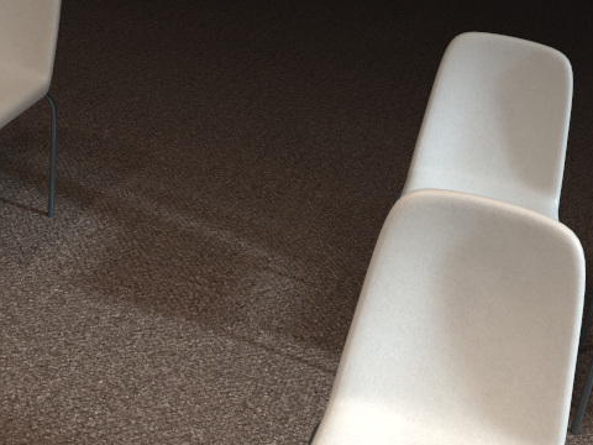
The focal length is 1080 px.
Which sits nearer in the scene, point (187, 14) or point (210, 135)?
point (210, 135)

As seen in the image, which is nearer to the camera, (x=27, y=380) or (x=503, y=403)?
(x=503, y=403)

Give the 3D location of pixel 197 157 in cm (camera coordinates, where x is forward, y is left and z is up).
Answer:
(420, 38, 25)

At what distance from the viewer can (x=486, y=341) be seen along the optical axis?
2.11 metres

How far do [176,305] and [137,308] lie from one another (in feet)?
0.37

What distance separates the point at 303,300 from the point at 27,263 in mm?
829

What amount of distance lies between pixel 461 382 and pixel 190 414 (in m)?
0.92

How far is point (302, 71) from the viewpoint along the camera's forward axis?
5.30 metres

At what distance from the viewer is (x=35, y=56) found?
3.37 metres

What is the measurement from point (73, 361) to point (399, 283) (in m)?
1.17

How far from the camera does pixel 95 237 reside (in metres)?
3.53

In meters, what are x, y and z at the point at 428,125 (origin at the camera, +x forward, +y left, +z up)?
(3.15, -0.38, 0.28)

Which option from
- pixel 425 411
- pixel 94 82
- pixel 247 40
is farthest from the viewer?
pixel 247 40

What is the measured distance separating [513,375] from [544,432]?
11cm

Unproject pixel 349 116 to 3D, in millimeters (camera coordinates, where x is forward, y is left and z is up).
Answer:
(4839, -234, 465)

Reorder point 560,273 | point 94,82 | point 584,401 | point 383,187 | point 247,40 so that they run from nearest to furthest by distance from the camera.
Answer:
1. point 560,273
2. point 584,401
3. point 383,187
4. point 94,82
5. point 247,40

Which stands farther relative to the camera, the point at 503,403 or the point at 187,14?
the point at 187,14

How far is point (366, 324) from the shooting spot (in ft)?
6.93

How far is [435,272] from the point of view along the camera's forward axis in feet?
6.87

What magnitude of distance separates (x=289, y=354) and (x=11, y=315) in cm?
77

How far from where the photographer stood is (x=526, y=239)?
2.02m

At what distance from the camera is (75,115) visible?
14.4 feet

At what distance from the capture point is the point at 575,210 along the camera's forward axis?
4.30 metres
